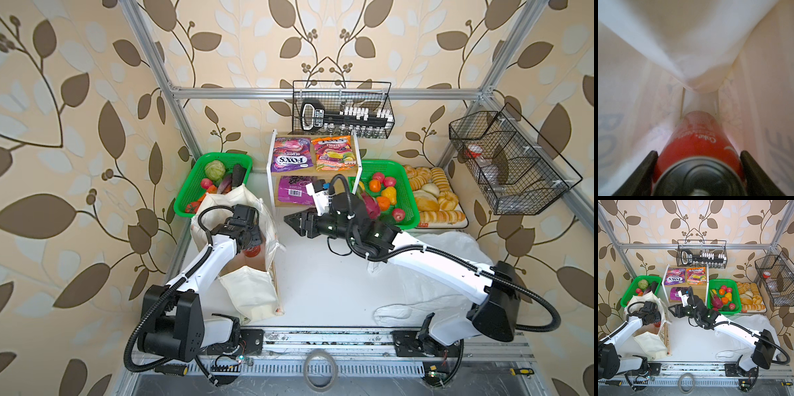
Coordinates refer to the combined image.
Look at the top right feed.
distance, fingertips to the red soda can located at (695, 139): 32 mm
